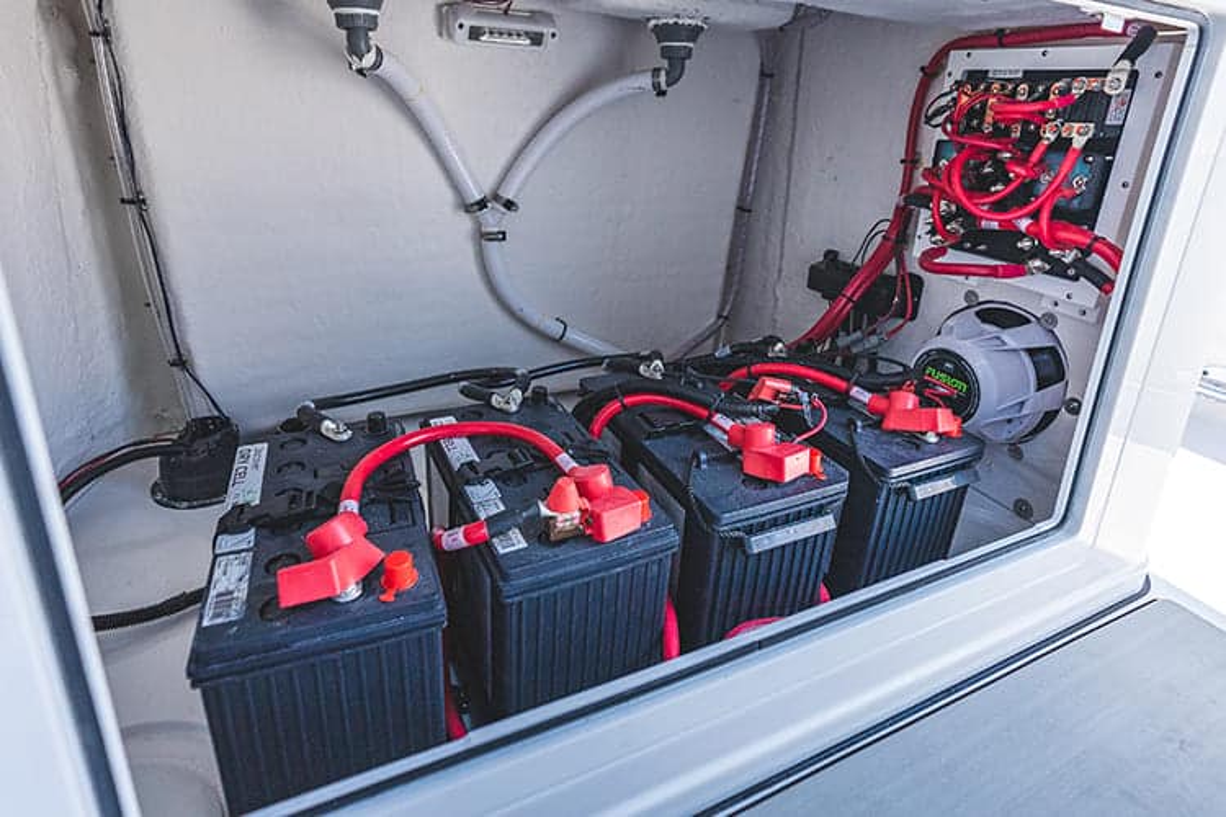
what depth is the black battery located at (543, 580) at -> 69.6 cm
Pixel (765, 642) is how far from the red terminal cover located at (329, 562)? -> 33.5 cm
Camera-wise, pixel (120, 17) or the red terminal cover located at (329, 562), which is closer? -> the red terminal cover located at (329, 562)
I'd like the distance from the camera to pixel (999, 579). -> 76.4 cm
Checking: how far is pixel (999, 579) from the black battery located at (543, 580)? -> 40.6 cm
distance camera pixel (991, 610) -> 73.1 cm
Report the depth value at pixel (765, 642). -> 67.0 cm
Measure the straight-line distance from pixel (120, 17) to pixel (991, 610). -> 113.1 cm
